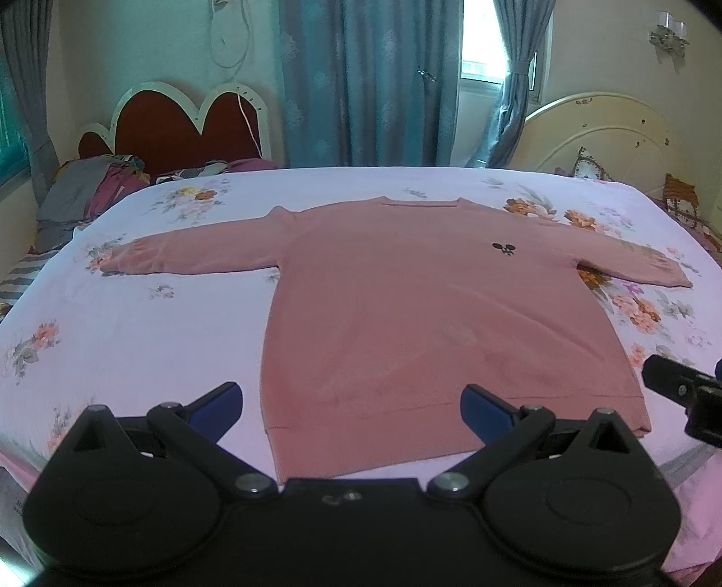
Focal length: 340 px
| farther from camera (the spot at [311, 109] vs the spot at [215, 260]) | the spot at [311, 109] |
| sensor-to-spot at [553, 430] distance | 0.083 m |
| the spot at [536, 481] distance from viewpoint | 0.055 m |
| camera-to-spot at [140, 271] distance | 0.518 m |
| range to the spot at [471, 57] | 1.244 m |
